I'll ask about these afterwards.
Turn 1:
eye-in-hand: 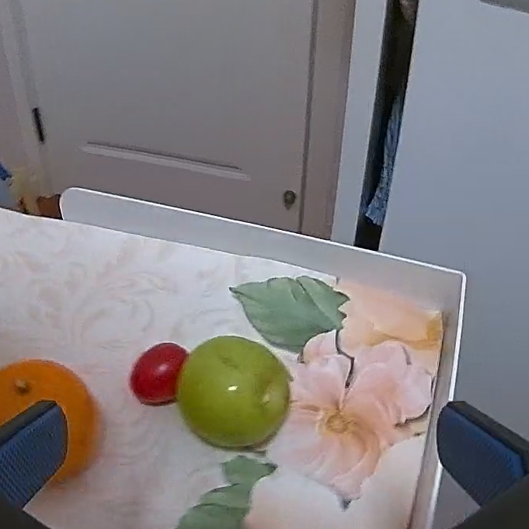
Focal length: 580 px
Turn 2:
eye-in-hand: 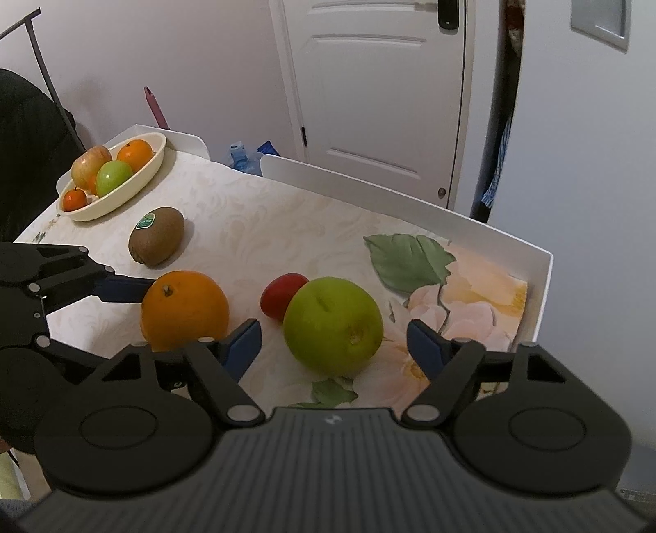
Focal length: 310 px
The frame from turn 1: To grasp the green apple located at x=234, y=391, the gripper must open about 54mm.
